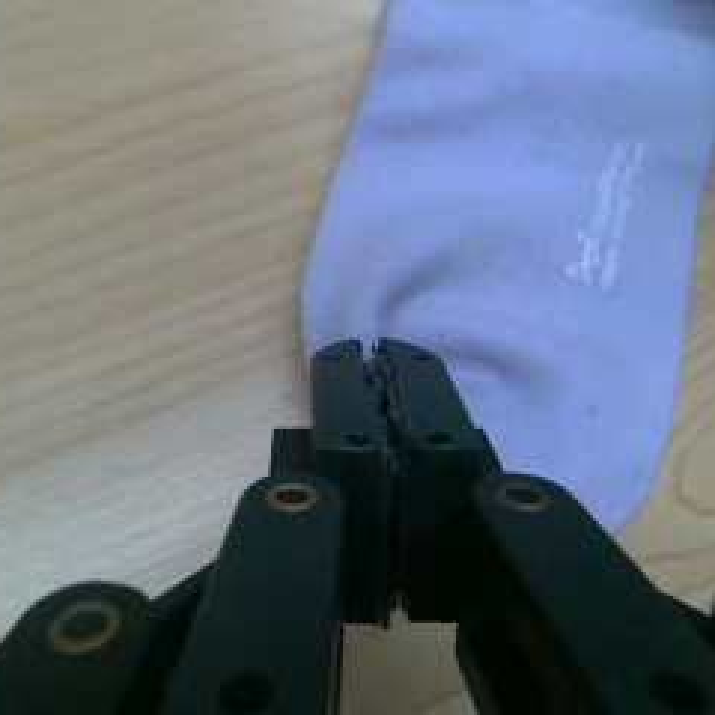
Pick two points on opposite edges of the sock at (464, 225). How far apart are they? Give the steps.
Actual size: about 7.7 cm
Endpoints: (330, 199), (689, 270)
Apparent size = sqrt((689 - 330)^2 + (270 - 199)^2) = 366 px
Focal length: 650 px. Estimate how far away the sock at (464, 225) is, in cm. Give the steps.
Distance = focal length * actual size / apparent size = 650 * 7.7 / 366 = 13.7 cm
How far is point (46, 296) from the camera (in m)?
0.133
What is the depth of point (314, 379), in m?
0.094
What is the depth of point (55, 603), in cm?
6.0
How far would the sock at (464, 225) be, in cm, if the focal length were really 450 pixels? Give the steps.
Distance = focal length * actual size / apparent size = 450 * 7.7 / 366 = 9.5 cm
